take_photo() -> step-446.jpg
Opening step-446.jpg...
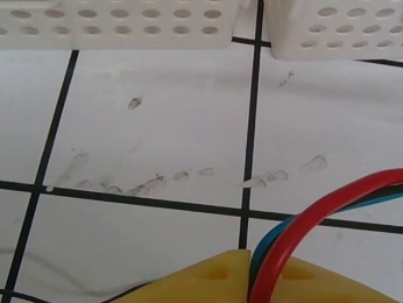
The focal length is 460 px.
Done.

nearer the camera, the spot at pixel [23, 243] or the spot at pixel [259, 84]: spot at pixel [23, 243]
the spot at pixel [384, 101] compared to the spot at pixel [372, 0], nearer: spot at pixel [372, 0]
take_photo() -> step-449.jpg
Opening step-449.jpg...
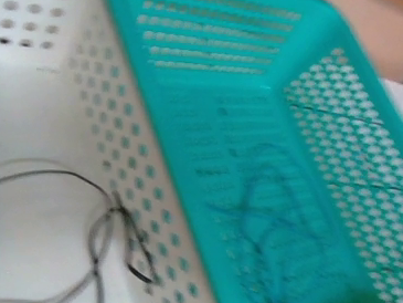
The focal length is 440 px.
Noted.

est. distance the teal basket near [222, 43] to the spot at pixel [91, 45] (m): 0.136
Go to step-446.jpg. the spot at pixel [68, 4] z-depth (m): 0.207
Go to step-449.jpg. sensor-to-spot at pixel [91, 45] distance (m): 0.318
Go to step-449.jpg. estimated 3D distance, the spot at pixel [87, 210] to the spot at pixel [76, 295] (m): 0.059
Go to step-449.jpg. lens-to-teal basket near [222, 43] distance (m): 0.410
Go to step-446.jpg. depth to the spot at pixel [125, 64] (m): 0.252
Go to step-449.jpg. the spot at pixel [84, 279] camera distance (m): 0.281
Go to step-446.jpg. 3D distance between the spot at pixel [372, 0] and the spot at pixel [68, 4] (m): 0.137
